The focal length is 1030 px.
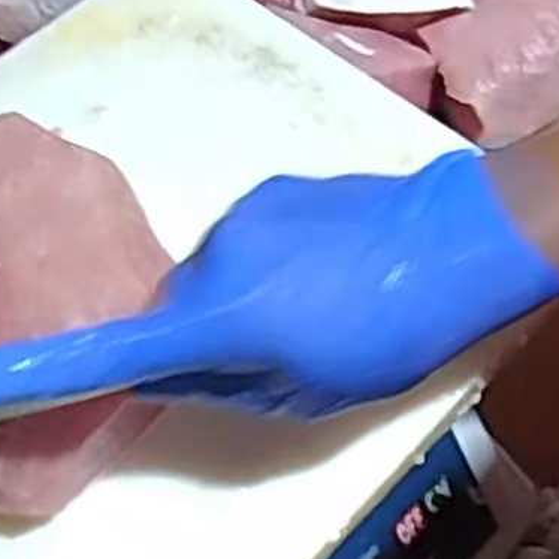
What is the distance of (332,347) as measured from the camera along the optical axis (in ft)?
1.105

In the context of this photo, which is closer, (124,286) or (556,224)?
(556,224)

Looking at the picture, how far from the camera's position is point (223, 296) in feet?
1.089

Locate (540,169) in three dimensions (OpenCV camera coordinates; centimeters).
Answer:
(8.8, -3.7, 34.4)

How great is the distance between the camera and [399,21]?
2.297 ft

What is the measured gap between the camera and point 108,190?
45.1 cm

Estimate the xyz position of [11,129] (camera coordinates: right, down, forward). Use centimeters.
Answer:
(-11.7, -6.6, 45.3)

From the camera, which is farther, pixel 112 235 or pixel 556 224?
pixel 112 235

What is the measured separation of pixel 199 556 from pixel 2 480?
83mm

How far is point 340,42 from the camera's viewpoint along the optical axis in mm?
670

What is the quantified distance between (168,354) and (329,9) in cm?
41.6

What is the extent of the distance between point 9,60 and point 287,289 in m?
0.282

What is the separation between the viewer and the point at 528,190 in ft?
1.128

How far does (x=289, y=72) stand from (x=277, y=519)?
23.1 cm

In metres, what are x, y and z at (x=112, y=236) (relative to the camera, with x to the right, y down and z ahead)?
(-0.069, -0.018, 0.430)

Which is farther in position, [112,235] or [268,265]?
[112,235]

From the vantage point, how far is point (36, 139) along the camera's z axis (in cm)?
45.0

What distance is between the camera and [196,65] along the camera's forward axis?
542 millimetres

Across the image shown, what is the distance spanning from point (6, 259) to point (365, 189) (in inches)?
5.83

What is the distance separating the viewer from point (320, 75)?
52.6 cm

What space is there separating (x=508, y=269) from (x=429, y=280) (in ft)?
0.086
